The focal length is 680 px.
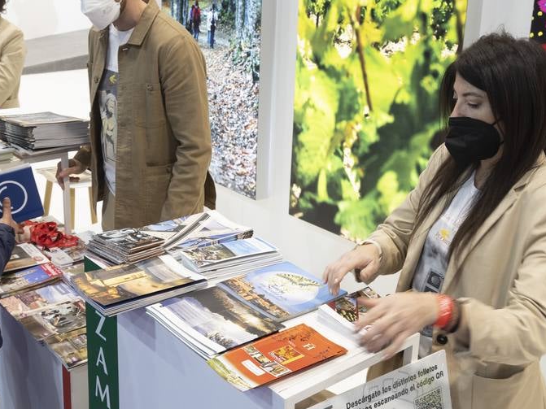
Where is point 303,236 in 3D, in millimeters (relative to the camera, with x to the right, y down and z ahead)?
(173, 182, 4041)

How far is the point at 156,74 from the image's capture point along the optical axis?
236cm

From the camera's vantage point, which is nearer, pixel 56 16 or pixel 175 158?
pixel 175 158

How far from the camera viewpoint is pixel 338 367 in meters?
1.25

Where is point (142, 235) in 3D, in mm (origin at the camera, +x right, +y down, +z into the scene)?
(-332, 78, 1728)

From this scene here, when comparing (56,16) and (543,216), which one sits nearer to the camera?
(543,216)

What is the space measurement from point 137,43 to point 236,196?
86.7 inches

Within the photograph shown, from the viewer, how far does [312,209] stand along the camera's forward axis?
3.84 m

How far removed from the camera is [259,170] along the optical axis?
408cm

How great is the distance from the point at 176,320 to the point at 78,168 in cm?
168

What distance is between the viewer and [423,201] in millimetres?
1606

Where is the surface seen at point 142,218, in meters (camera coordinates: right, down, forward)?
(-0.49, 0.05, 2.57)

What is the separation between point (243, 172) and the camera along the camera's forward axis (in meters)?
4.19

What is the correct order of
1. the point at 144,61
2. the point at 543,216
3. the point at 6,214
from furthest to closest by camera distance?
the point at 144,61 > the point at 6,214 > the point at 543,216

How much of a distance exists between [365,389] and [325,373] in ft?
0.24

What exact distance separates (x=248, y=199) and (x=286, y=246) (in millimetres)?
423

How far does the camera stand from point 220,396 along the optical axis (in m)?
1.30

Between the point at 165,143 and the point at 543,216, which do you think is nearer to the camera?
the point at 543,216

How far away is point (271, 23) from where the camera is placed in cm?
379

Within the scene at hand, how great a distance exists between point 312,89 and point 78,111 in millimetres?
4705

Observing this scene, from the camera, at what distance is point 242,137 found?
414 centimetres

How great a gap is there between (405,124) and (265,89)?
1.01m

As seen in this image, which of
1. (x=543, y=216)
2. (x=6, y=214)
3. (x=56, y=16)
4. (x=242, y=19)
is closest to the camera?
(x=543, y=216)
